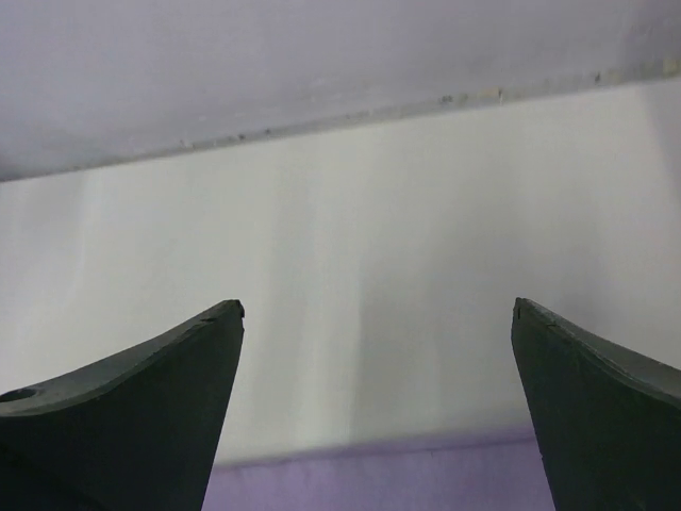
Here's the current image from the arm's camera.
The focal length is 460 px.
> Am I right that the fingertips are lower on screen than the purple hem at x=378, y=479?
no
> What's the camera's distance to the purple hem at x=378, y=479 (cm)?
18.1 centimetres
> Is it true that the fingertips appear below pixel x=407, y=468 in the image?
no
